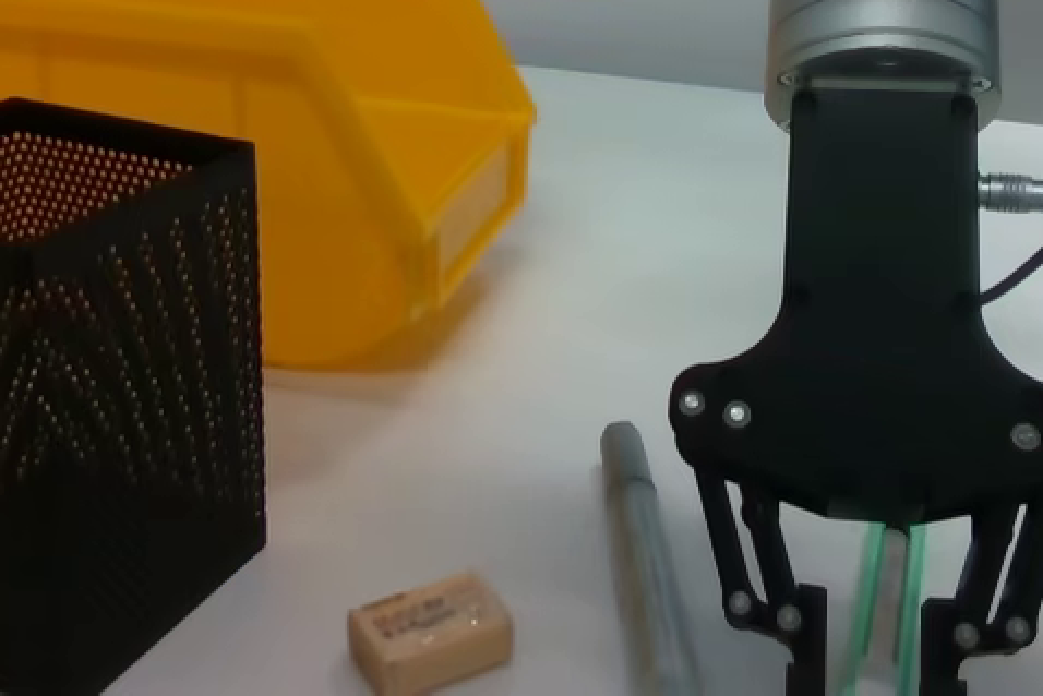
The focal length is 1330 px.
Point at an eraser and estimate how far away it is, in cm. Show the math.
Location: (430, 629)
Edge pixels: (356, 663), (506, 610)
Span in the image = sqrt((506 - 356)**2 + (663 - 610)**2) = 159 px
Real span ~ 3.5 cm
Depth = focal length * real span / span in the image = 1330 * 3.5 / 159 = 29.3 cm
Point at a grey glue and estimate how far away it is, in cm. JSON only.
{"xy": [649, 553], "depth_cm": 33.5}
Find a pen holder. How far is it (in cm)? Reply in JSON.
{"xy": [81, 389], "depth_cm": 27.2}
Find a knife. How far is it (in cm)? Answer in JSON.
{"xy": [893, 616], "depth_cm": 32.8}
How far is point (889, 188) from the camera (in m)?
0.28
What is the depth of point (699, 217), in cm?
60.0
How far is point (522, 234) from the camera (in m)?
0.57
